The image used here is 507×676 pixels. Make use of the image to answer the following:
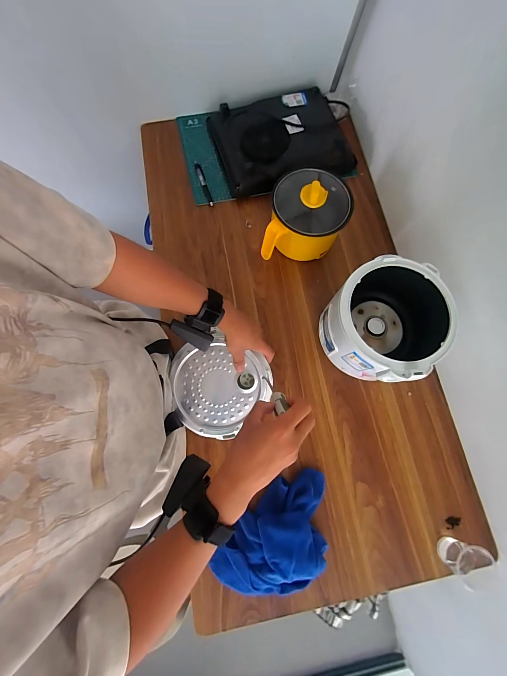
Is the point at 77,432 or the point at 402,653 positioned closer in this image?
the point at 77,432

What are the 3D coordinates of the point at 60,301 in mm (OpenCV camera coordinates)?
(-188, -36, 283)

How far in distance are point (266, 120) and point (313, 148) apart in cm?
14.0

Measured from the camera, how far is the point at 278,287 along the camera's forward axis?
0.701 meters

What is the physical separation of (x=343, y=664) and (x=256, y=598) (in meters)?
1.044

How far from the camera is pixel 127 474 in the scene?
0.315 m

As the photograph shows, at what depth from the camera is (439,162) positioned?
0.735 metres

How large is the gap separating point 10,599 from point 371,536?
1.940ft

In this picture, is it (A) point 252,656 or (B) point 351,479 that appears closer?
(B) point 351,479

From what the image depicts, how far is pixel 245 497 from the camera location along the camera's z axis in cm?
32.9

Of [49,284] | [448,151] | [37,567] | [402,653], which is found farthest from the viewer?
[402,653]

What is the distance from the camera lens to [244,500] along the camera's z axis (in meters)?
0.329

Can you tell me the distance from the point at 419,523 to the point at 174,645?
1304mm

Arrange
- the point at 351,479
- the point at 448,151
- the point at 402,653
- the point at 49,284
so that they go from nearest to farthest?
the point at 49,284
the point at 351,479
the point at 448,151
the point at 402,653

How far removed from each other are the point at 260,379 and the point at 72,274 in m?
0.357

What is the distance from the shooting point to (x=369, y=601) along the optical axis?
76.1cm

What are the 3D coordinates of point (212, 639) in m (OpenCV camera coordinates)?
(-0.176, 1.282, 1.230)

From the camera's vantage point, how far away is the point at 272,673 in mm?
1119

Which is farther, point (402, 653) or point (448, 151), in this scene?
point (402, 653)

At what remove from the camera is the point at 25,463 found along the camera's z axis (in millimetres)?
214

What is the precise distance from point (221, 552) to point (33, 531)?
423 mm

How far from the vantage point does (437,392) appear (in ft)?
2.131

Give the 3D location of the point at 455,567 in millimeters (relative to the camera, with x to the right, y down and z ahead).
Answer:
(391, 444, 558)
